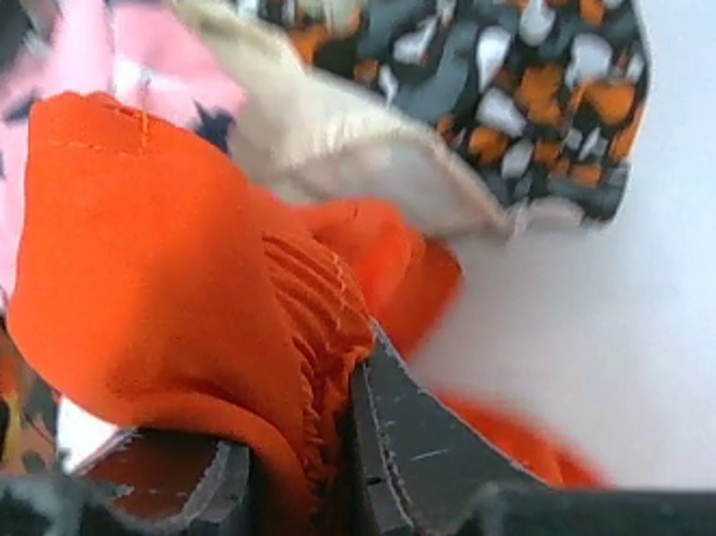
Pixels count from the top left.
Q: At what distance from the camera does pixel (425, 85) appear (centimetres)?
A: 48.9 centimetres
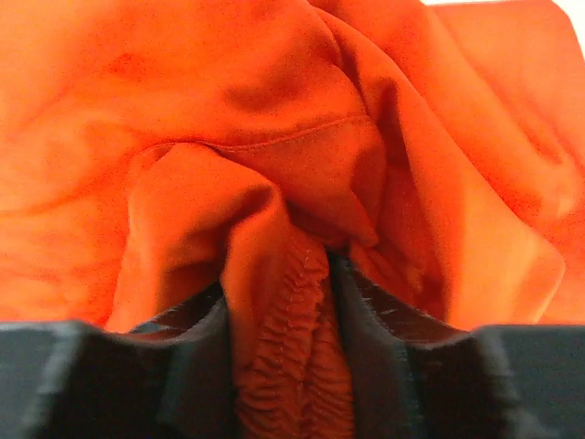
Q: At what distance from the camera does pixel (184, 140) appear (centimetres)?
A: 10.7 centimetres
